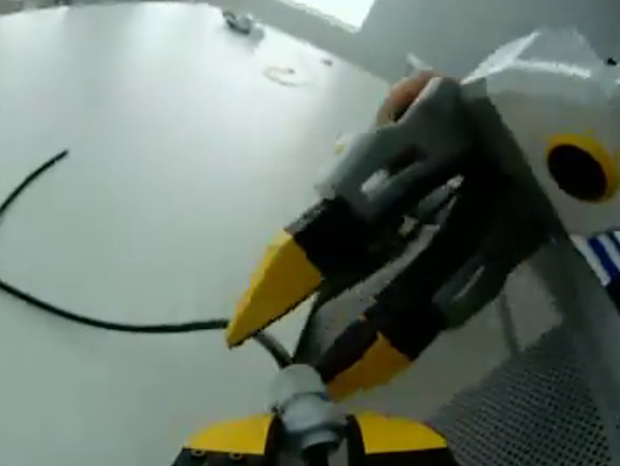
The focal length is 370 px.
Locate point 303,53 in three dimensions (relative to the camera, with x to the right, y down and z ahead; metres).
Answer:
(-0.027, -0.754, 1.428)

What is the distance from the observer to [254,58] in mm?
1060

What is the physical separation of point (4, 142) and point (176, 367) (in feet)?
1.263

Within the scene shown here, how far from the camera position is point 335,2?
1.877m

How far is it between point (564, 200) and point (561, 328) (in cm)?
11.3

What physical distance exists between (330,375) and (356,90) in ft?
4.129

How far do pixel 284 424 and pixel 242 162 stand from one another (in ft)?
1.558

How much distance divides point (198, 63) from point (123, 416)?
2.776ft

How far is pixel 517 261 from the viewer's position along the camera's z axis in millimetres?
141

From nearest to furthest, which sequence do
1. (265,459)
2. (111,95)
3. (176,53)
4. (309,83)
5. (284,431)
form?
1. (265,459)
2. (284,431)
3. (111,95)
4. (176,53)
5. (309,83)

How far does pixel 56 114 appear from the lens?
44.5 centimetres

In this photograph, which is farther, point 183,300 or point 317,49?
point 317,49

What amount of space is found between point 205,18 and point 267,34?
287 mm

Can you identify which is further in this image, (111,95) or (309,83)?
(309,83)

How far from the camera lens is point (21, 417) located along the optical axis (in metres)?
0.176

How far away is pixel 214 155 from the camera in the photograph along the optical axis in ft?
1.726

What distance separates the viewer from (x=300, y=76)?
108.7 cm

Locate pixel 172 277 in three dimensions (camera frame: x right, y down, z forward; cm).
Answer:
(-13.0, 4.1, 33.2)

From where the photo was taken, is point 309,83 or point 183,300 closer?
point 183,300

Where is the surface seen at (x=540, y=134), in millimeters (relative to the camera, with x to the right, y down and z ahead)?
(73, -33, 99)

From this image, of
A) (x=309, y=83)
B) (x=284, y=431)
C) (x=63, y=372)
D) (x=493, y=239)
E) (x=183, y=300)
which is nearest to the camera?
(x=284, y=431)

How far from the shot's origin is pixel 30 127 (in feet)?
1.315

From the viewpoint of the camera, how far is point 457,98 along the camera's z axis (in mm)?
126
